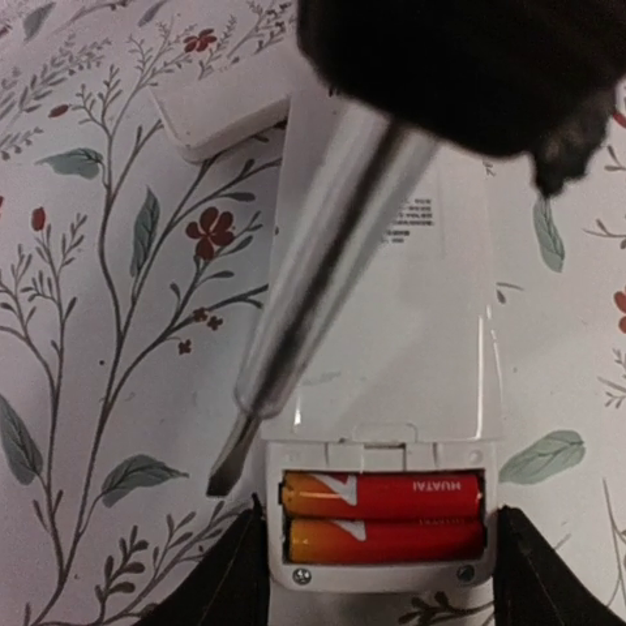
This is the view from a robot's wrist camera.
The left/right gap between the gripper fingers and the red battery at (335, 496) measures 0.9cm left.
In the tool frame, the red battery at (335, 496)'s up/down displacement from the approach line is 1.4cm up.
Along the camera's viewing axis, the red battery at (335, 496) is 8.6cm out.
